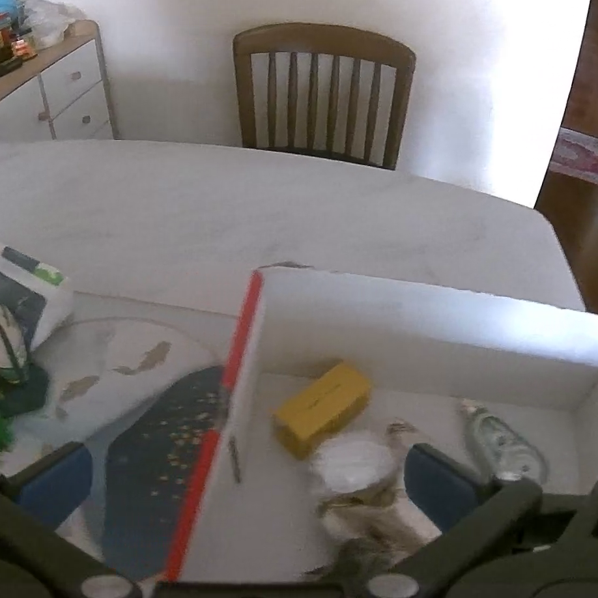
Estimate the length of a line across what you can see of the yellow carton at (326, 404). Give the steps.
True size ≈ 7.8 cm
Edge pixels: (280, 442), (363, 374)
Size in the image = sqrt((363 - 280)^2 + (442 - 374)^2) = 107 px
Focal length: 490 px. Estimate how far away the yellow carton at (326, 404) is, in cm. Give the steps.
Depth = focal length * true size / size in the image = 490 * 7.8 / 107 = 35.7 cm
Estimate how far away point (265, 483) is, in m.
0.328
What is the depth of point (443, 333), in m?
0.322
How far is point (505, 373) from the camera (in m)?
0.335
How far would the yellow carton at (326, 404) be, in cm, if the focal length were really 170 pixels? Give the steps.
Depth = focal length * true size / size in the image = 170 * 7.8 / 107 = 12.4 cm
